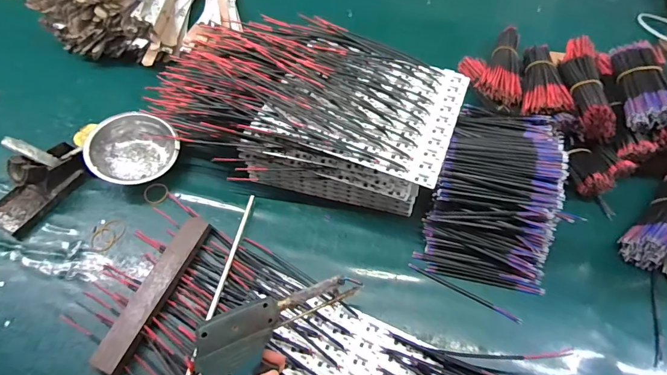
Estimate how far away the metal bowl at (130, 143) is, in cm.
59.3
